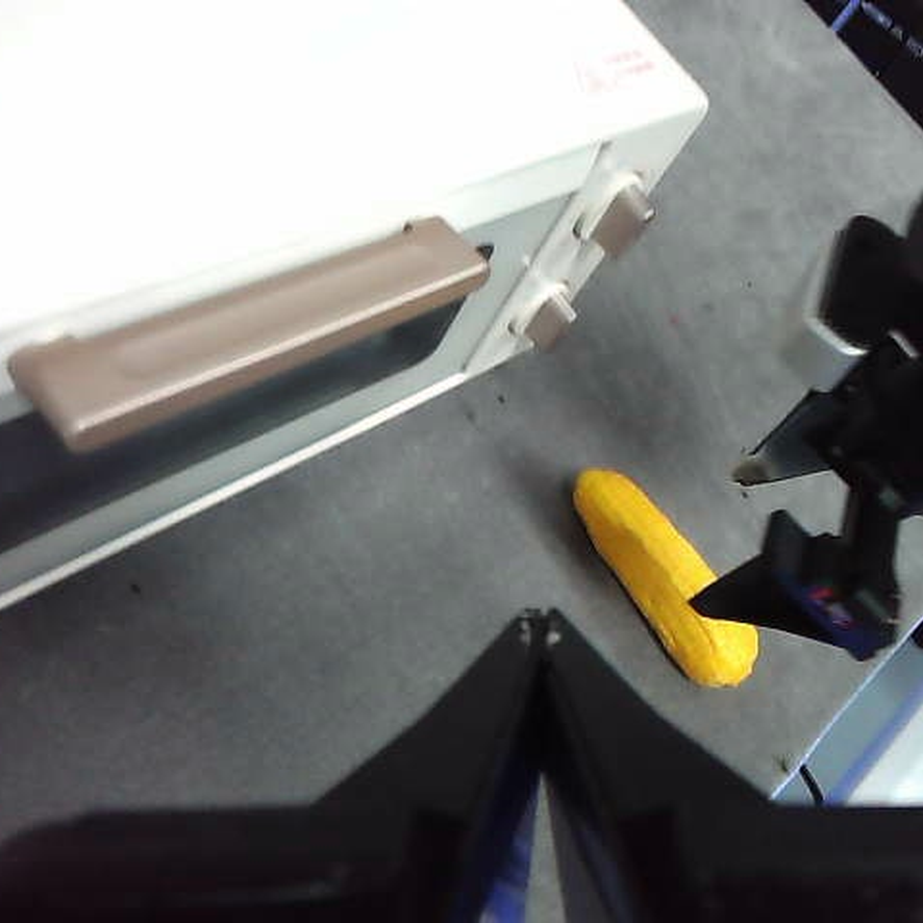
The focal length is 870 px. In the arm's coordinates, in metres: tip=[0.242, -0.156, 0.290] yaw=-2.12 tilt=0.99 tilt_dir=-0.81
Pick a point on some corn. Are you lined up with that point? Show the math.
Corn: pixel (660, 573)
Where the gripper would land, going straight down: (282, 909)
Error right in the picture ≈ 0.160 m
Error up in the picture ≈ 0.156 m
Picture right, in the arm's axes = (cos(yaw), sin(yaw)) = (cos(-2.12), sin(-2.12)) = (-0.522, -0.853)
Picture up, in the arm's axes = (-sin(yaw), cos(yaw)) = (0.853, -0.522)
Move = error right · picture right + error up · picture up = 0.160 · (-0.522, -0.853) + 0.156 · (0.853, -0.522) = (0.050, -0.218) m
Goal = tip + move = (0.242, -0.156) + (0.050, -0.218) = (0.292, -0.374) m
Length of the move = √(0.050² + (-0.218)²) = 0.224 m
Lined up (within 0.02 m)? 0.224 ≥ 0.02, so no
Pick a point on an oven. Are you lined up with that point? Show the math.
Oven: pixel (200, 116)
Where the gripper would land, going straight down: (282, 909)
Error right in the picture ≈ -0.077 m
Error up in the picture ≈ 0.174 m
Picture right, in the arm's axes = (cos(yaw), sin(yaw)) = (cos(-2.12), sin(-2.12)) = (-0.522, -0.853)
Picture up, in the arm's axes = (-sin(yaw), cos(yaw)) = (0.853, -0.522)
Move = error right · picture right + error up · picture up = -0.077 · (-0.522, -0.853) + 0.174 · (0.853, -0.522) = (0.189, -0.025) m
Goal = tip + move = (0.242, -0.156) + (0.189, -0.025) = (0.431, -0.181) m
Length of the move = √(0.189² + (-0.025)²) = 0.191 m
Lined up (within 0.02 m)? 0.191 ≥ 0.02, so no
